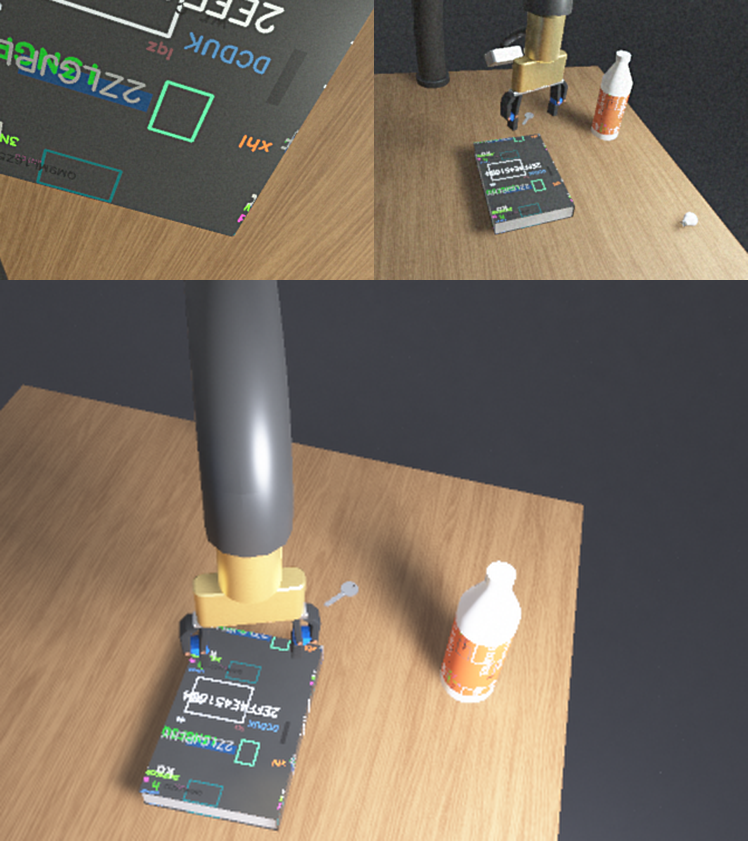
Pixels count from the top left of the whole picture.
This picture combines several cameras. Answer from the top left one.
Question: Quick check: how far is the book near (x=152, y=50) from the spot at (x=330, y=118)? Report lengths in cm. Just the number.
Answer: 10.5

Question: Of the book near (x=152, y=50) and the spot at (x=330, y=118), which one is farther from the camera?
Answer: spot at (x=330, y=118)

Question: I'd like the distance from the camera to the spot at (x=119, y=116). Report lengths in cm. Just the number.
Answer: 24.0

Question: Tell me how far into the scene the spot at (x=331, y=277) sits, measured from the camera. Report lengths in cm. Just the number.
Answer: 35.6

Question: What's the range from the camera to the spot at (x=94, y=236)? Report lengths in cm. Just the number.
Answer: 34.4

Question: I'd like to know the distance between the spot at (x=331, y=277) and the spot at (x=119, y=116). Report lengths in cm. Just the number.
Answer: 19.4

